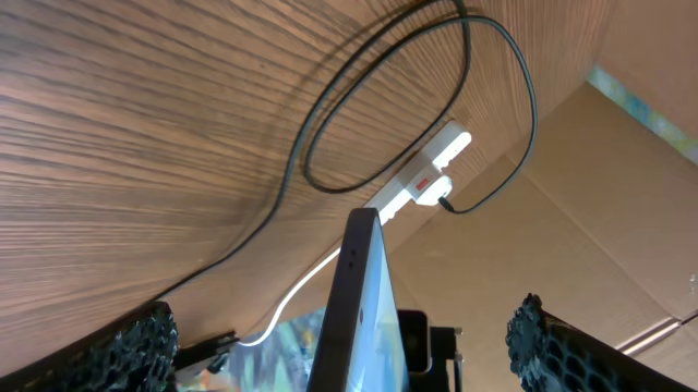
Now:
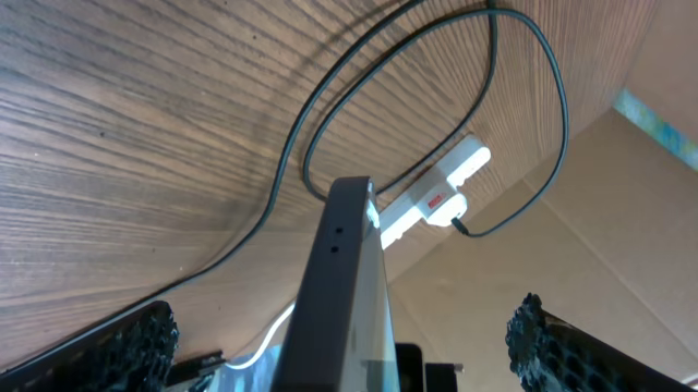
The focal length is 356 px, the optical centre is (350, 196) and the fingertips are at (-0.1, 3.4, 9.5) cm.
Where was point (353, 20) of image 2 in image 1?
[344, 41]
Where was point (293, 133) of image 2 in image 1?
[299, 139]
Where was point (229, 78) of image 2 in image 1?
[241, 100]
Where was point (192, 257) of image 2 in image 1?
[209, 249]
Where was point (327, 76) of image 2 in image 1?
[326, 90]
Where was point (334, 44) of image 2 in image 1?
[328, 62]
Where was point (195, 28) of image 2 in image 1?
[215, 65]
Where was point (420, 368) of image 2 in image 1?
[425, 331]
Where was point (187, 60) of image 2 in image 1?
[208, 90]
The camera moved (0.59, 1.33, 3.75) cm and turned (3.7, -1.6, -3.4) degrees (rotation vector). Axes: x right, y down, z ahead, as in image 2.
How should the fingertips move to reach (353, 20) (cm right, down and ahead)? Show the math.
Match in image 1: (344, 41)
Lens distortion: small
Without the rotation = (344, 41) rotated by (-3.7, 1.6, 3.4) degrees = (362, 68)
Parallax in y = 68 - 20 = 48 px
Pixels from centre = 68 - 196 = -128 px
Depth = (focal length * move down - pixels from centre * move ahead) / parallax = (356 * 1.33 - (-128) * 3.75) / 48 = (473.48 - (-480)) / 48 = 953.48 / 48 = 19.9 cm
Right of the camera ≈ 0.2 cm
Down from the camera ≈ -10.0 cm
Offset = (right, down, depth) - fingertips = (0.2, -10.0, 19.9) - (-0.1, 3.4, 9.5) = (0.3, -13.4, 10.4) cm
Between the fingers? no
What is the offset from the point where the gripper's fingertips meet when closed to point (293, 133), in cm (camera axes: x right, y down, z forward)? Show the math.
Match in image 1: (299, 139)
Lens distortion: small
Without the rotation = (299, 139) rotated by (-3.7, 1.6, 3.4) degrees = (312, 160)
Parallax in y = 160 - 133 = 27 px
Pixels from centre = 160 - 196 = -36 px
Depth = (focal length * move down - pixels from centre * move ahead) / parallax = (356 * 1.33 - (-36) * 3.75) / 27 = (473.48 - (-135)) / 27 = 608.48 / 27 = 22.5 cm
Right of the camera = (x - centre x) * depth / focal length = (293 - 350) * 22.5 / 356 = -3.6 cm
Down from the camera = (y - centre y) * depth / focal length = (133 - 196) * 22.5 / 356 = -4.0 cm
Offset = (right, down, depth) - fingertips = (-3.6, -4.0, 22.5) - (-0.1, 3.4, 9.5) = (-3.5, -7.4, 13.0) cm
Between the fingers? no
